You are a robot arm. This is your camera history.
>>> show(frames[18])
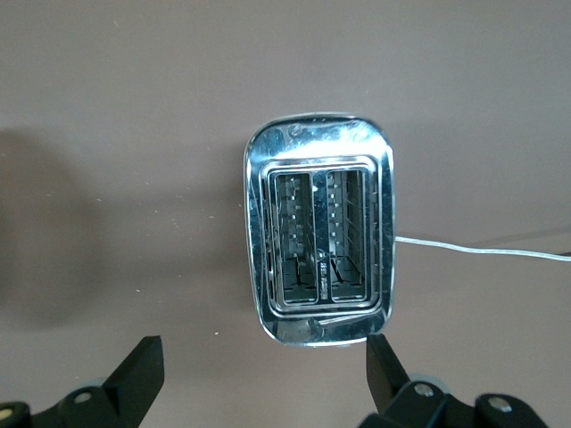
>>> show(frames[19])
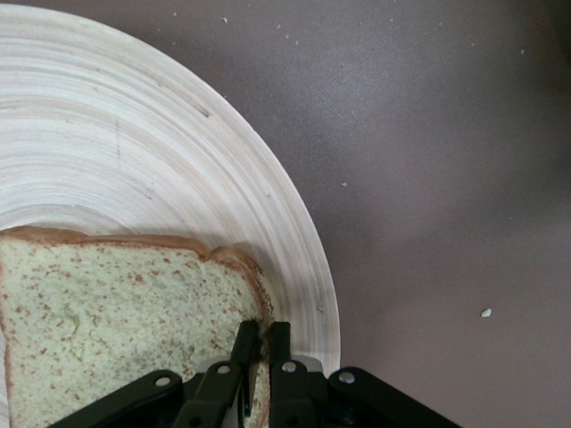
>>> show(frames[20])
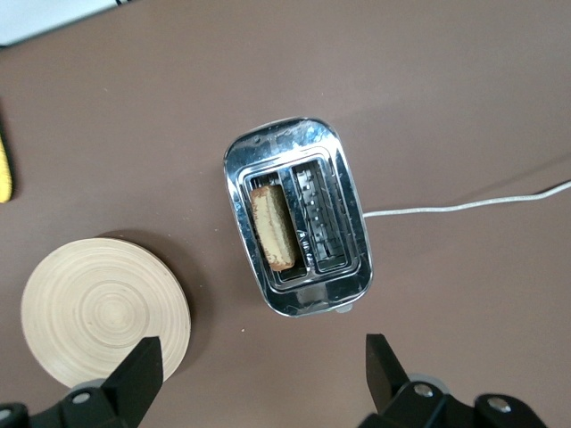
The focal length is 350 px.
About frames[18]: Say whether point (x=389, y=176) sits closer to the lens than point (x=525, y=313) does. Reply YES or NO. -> YES
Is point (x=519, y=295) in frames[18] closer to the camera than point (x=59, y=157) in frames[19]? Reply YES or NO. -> NO
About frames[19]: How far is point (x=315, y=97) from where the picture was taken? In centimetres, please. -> 18.3 centimetres
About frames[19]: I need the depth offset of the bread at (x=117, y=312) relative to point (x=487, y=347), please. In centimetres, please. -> -3.7 centimetres
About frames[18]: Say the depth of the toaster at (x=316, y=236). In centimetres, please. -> 35.5 centimetres
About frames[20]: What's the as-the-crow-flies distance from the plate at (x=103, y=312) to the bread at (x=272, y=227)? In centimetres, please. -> 42.7 centimetres
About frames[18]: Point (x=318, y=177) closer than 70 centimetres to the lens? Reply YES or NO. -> YES
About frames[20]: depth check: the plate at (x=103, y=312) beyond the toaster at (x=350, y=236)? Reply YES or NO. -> YES
